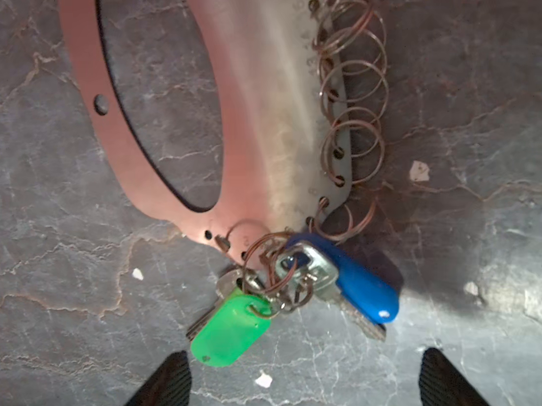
> How far is the green tag from where the fingertips are?
6.2 cm
